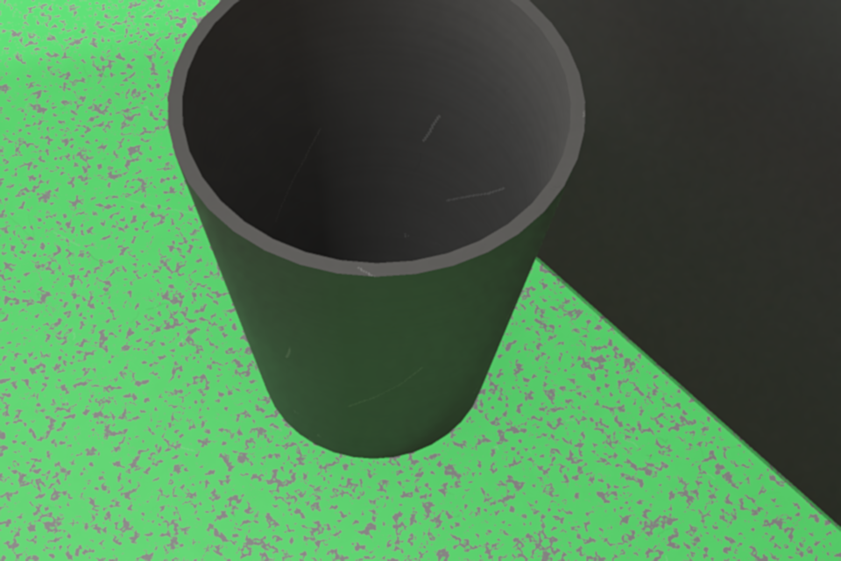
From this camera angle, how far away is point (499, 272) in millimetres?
305

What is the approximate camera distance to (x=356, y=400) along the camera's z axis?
1.144ft

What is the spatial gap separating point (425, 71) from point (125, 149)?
12.1cm

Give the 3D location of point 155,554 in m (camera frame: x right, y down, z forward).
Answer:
(-0.066, 0.068, 0.371)

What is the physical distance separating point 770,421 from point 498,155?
0.275 meters

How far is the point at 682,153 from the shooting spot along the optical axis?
1.732ft

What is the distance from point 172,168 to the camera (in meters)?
0.434

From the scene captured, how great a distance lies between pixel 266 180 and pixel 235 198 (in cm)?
1.6

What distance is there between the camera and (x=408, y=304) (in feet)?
0.984

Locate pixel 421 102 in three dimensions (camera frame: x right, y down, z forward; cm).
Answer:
(0.0, -4.4, 36.3)

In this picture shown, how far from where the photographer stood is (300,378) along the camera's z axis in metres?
0.347

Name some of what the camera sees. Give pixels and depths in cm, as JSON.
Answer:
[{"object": "cup", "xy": [375, 182], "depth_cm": 38.8}]

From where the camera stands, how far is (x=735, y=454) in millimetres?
391

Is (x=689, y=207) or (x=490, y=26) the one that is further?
(x=689, y=207)

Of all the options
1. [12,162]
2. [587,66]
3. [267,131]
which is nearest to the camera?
[267,131]

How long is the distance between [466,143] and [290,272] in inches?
3.46

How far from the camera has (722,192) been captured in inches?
20.61

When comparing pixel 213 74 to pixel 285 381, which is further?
pixel 285 381
